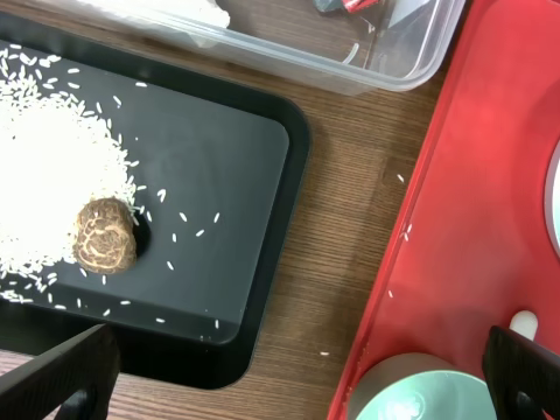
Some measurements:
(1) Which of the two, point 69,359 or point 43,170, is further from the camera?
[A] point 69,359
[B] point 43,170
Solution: B
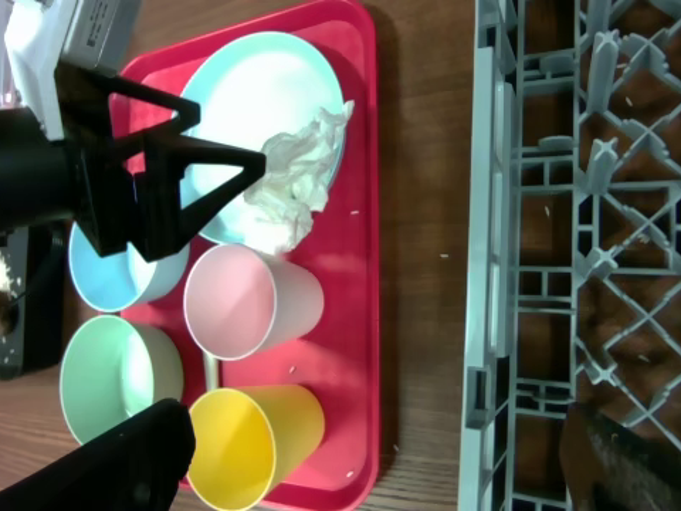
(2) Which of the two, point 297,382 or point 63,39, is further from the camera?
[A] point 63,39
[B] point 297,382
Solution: B
